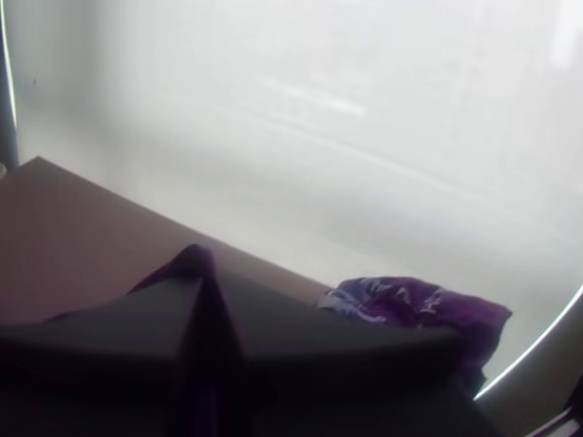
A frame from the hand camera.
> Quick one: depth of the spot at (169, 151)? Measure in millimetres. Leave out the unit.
862
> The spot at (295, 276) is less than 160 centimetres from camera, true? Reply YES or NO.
YES
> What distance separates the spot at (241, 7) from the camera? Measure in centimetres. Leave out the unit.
61.4
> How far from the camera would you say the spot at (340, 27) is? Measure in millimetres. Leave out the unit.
586
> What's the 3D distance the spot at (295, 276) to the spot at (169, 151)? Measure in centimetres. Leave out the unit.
44.6
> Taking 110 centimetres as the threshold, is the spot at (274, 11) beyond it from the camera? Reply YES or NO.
NO
